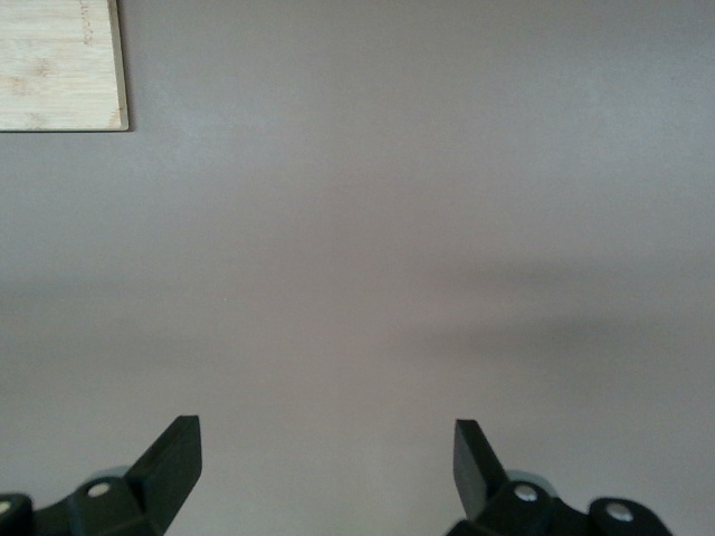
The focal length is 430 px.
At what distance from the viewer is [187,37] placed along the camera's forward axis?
0.48 metres

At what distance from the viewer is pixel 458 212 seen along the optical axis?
517 millimetres

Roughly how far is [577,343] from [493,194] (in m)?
0.22

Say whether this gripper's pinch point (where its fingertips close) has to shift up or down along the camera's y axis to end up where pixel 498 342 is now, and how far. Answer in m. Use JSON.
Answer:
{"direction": "down", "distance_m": 0.033}

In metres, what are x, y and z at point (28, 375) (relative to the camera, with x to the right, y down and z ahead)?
(-0.442, 0.141, 0.570)

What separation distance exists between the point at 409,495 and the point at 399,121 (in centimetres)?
49.5

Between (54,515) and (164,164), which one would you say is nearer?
(54,515)

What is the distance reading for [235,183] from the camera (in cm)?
51.4

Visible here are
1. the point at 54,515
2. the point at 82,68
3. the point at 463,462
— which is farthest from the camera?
the point at 82,68

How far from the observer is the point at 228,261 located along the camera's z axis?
0.53 metres

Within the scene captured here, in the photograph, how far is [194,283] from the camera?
54.0 centimetres

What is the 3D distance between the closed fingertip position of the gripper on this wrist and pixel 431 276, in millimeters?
386

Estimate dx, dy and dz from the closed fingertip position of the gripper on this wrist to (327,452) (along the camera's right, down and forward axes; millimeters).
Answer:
(-33, 189, 422)

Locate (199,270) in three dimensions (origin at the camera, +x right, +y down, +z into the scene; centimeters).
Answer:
(-20.0, 0.1, 53.7)

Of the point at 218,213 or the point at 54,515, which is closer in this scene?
the point at 54,515

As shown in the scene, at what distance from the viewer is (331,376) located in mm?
563

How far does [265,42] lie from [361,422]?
481mm

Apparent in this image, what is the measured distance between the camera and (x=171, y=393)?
57.2cm

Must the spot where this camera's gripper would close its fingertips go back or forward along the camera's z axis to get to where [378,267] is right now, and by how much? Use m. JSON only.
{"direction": "forward", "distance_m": 0.368}

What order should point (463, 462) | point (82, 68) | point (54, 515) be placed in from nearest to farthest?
1. point (54, 515)
2. point (463, 462)
3. point (82, 68)

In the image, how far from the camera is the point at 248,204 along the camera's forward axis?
51.9cm

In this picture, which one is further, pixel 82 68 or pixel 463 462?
pixel 82 68

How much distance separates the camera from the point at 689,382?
1.820 feet

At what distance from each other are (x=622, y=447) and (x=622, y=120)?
0.42m

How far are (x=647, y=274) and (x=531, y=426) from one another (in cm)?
24.3

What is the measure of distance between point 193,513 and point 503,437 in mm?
447

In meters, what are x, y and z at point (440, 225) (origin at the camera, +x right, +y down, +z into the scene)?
(0.097, -0.054, 0.520)
